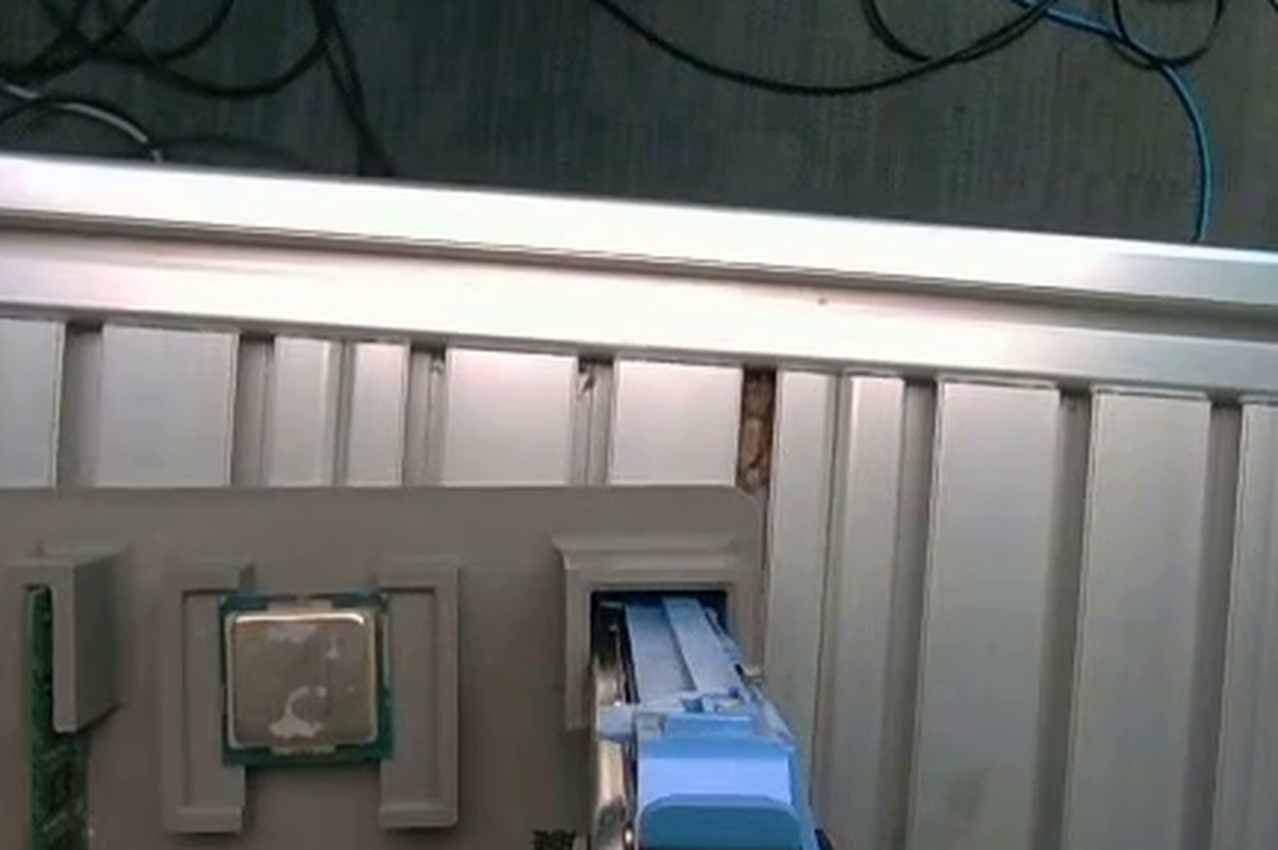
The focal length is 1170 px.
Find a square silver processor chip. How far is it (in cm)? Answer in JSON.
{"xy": [302, 656], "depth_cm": 25.7}
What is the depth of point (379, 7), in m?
1.092
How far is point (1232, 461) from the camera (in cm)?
29.4
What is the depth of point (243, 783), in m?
0.260
